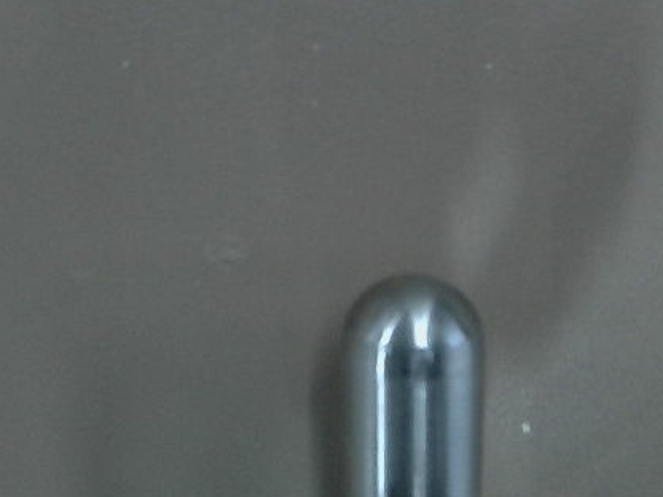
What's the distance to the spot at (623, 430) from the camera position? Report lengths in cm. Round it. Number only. 18
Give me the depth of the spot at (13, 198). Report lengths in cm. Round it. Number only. 16
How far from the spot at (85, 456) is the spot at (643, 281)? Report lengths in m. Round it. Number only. 0.14
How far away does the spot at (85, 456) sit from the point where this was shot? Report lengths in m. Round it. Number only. 0.18
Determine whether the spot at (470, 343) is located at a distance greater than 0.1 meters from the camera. yep
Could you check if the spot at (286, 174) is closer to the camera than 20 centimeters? yep
